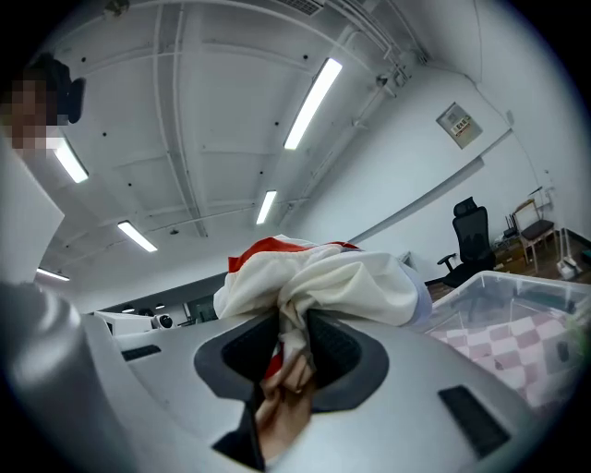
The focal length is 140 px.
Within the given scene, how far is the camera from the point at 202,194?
2.391m

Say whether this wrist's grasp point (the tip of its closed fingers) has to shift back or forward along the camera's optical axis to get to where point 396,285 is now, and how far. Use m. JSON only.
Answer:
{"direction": "back", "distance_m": 0.021}

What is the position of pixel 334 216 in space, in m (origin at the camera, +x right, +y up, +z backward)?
(0.966, 0.566, -3.273)

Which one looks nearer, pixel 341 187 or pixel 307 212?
pixel 341 187

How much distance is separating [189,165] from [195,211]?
1313mm

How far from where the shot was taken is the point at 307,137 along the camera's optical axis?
214.6 centimetres

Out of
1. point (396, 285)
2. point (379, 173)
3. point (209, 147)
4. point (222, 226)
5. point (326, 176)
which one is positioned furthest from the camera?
point (222, 226)

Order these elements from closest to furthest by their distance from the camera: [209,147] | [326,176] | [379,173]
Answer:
[209,147]
[379,173]
[326,176]

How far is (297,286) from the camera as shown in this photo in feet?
0.314

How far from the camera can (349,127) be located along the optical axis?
1.874 metres

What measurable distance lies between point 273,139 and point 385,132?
1913 millimetres

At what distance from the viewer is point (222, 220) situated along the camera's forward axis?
3603 millimetres

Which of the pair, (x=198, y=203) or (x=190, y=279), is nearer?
(x=198, y=203)

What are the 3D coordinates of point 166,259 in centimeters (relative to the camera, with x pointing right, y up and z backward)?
(-358.2, -53.2, -309.2)

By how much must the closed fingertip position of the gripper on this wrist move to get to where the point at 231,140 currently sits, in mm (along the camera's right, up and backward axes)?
(-984, 1608, -1704)

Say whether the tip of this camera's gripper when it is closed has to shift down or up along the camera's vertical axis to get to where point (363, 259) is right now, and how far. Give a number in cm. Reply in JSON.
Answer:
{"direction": "up", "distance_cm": 3.9}

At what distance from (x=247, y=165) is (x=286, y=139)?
116.1 cm

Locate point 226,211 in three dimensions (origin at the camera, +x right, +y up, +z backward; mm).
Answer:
(-1749, 747, -3356)

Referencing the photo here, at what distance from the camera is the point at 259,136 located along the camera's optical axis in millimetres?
1933

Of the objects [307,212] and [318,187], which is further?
[307,212]

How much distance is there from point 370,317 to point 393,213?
270.4cm

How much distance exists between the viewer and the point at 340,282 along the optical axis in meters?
0.092

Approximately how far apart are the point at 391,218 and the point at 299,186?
219.5 centimetres

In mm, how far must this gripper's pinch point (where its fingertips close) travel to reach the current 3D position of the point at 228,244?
4420

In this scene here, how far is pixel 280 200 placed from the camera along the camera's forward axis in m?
3.699

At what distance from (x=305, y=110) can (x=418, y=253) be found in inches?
108.22

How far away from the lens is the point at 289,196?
12.152 ft
